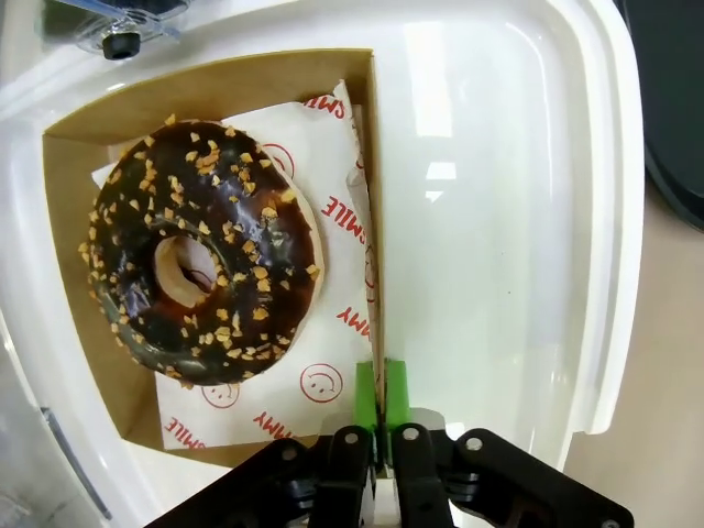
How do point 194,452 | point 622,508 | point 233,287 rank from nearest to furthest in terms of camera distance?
point 622,508, point 233,287, point 194,452

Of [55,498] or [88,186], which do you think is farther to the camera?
[55,498]

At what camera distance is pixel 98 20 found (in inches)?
3.20

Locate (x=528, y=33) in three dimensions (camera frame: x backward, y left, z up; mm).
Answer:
(-106, -56, 84)

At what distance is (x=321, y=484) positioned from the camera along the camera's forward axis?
8.2 cm

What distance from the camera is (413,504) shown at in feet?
0.239

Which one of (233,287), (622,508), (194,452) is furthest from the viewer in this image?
(194,452)

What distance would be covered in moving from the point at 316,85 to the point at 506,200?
2.99 inches

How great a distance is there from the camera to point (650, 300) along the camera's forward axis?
0.479 feet

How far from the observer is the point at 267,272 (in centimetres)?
11.3

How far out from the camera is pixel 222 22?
10.6 cm

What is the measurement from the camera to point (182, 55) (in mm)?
118

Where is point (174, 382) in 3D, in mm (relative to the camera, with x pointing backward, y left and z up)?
(-164, 84, -44)

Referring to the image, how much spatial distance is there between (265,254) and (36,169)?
149mm

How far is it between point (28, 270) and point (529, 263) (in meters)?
0.248

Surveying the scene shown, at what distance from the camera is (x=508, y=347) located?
15.1cm

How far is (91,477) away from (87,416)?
0.061m

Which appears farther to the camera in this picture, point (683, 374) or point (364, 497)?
point (683, 374)

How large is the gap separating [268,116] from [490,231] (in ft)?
0.290

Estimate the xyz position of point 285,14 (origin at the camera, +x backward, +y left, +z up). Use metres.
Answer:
(-0.108, 0.024, 0.088)

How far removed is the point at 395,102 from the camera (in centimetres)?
12.4

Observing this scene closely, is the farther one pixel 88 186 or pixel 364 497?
pixel 88 186

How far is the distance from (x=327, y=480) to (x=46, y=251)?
184 millimetres
